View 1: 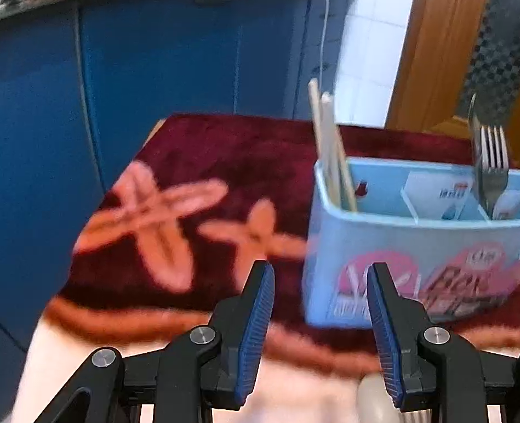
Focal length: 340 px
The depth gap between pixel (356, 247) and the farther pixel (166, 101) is 560 millimeters.
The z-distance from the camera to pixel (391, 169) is 218 millimeters.
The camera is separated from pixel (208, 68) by 806 millimeters.
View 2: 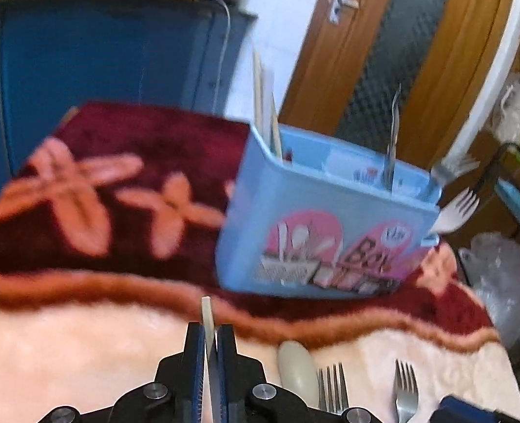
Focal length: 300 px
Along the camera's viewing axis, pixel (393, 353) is 214 millimeters out.
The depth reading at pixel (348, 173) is 240 millimeters.
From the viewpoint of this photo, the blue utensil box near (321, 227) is 187 millimeters away.
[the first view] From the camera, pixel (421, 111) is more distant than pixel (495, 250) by 1116 millimeters.
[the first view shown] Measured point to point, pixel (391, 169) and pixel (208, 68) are 714 millimeters apart.
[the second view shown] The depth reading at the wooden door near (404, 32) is 1073 millimeters.
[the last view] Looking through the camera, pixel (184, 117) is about 421 millimeters away.
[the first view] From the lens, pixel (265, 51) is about 967 millimeters away.
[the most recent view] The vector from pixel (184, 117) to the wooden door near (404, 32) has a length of 1226 millimeters.
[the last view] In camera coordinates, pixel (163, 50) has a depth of 831 millimeters.
